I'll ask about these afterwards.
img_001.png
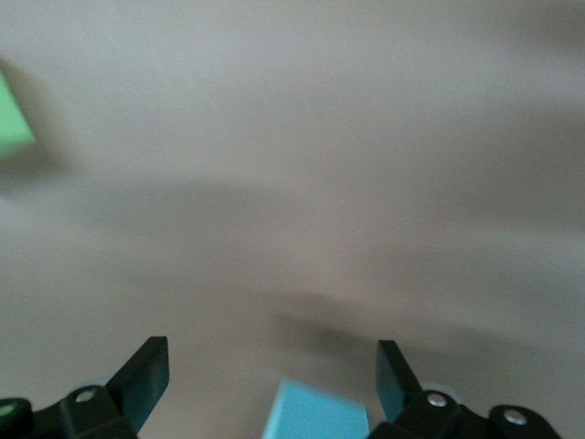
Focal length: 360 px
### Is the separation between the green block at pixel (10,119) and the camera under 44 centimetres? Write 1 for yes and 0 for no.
1

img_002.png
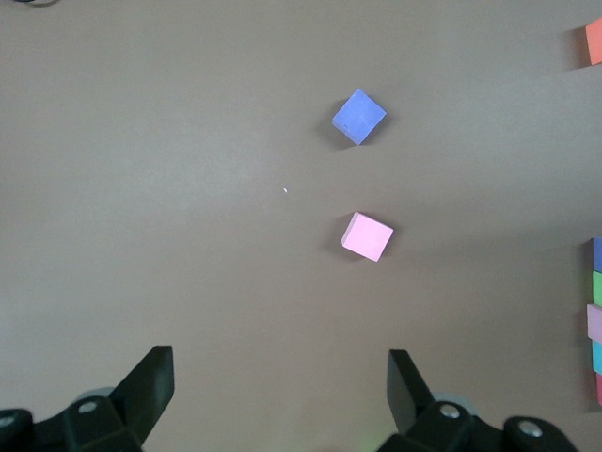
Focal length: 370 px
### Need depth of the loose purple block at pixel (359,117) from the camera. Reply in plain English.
The estimated depth of the loose purple block at pixel (359,117) from the camera is 56.7 centimetres.

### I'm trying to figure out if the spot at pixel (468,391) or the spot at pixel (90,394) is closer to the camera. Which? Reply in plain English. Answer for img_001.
Between the spot at pixel (468,391) and the spot at pixel (90,394), the one that comes first in depth is the spot at pixel (90,394).

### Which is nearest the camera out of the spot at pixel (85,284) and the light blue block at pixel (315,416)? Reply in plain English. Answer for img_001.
In the depth comparison of the spot at pixel (85,284) and the light blue block at pixel (315,416), the closer one is the light blue block at pixel (315,416).

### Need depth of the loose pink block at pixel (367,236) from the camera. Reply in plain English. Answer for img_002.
The camera sees the loose pink block at pixel (367,236) at a depth of 59.4 centimetres.

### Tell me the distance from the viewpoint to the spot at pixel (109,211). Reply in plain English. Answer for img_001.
Relative to the camera, the spot at pixel (109,211) sits at a depth of 23.0 centimetres.

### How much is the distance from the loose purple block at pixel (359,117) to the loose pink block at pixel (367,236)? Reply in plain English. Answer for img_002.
A straight line from the loose purple block at pixel (359,117) to the loose pink block at pixel (367,236) would be 18.9 centimetres long.

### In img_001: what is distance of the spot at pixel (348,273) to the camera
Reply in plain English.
The depth of the spot at pixel (348,273) is 21.9 centimetres.

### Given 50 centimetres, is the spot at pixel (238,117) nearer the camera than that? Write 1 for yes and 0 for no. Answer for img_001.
1

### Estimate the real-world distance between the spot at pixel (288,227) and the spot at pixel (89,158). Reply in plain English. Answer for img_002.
In the real scene, the spot at pixel (288,227) and the spot at pixel (89,158) are separated by 38.3 centimetres, point to point.

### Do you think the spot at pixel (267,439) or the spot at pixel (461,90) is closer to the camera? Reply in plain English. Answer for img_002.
Of the spot at pixel (267,439) and the spot at pixel (461,90), the one in front from the camera's view is the spot at pixel (461,90).

